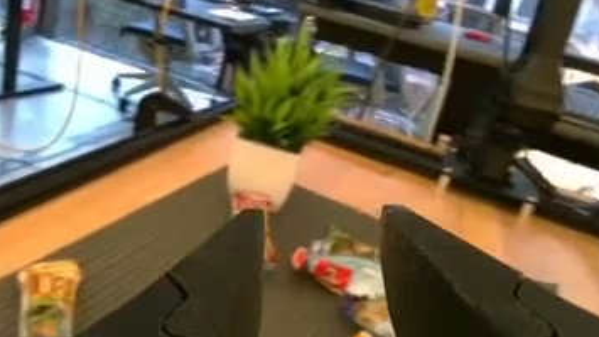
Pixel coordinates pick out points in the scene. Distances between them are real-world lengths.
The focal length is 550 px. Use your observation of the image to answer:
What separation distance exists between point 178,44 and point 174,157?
8.728 ft

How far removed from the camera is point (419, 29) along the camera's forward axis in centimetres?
111.6

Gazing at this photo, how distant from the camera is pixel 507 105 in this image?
0.70 meters

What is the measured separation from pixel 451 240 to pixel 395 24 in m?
1.07

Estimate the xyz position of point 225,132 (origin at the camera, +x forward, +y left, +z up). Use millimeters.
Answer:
(722, 100, 49)

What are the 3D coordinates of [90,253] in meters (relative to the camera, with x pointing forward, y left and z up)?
(0.401, 0.156, -0.063)

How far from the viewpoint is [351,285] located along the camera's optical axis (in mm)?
441

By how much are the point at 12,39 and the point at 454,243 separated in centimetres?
319.9

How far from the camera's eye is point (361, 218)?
1.937 ft

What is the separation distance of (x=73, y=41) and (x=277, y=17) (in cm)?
189.5

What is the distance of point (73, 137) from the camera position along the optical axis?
265.7cm

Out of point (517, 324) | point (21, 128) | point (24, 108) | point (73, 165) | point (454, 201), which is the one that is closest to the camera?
point (517, 324)

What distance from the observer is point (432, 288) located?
0.264 ft

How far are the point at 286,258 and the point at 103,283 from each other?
15.7 centimetres

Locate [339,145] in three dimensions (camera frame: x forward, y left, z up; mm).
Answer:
(801, -57, 34)

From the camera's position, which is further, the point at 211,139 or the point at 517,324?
the point at 211,139

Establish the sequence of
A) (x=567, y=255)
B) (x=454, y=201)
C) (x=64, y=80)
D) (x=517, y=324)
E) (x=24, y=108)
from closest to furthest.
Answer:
(x=517, y=324) → (x=567, y=255) → (x=454, y=201) → (x=24, y=108) → (x=64, y=80)

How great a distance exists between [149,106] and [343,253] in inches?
13.91

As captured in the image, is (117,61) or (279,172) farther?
(117,61)

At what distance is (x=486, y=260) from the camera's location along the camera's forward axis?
0.08 metres

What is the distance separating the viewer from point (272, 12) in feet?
7.88

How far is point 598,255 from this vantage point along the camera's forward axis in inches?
26.14

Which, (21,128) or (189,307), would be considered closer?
(189,307)
